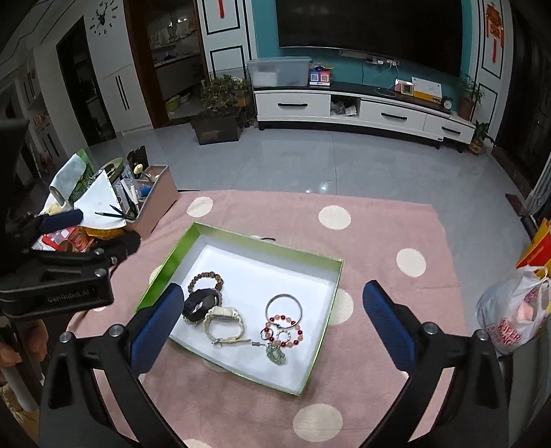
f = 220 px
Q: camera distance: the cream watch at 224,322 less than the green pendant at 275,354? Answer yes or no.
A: no
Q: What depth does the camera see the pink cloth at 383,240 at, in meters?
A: It's roughly 0.417 m from the lens.
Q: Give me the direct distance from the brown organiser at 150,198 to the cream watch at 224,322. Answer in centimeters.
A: I'd say 33.6 cm.
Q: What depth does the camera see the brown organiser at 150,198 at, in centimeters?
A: 45.5 cm from the camera.
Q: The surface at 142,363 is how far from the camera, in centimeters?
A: About 6.2 cm.
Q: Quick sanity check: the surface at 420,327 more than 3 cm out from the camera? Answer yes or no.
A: yes
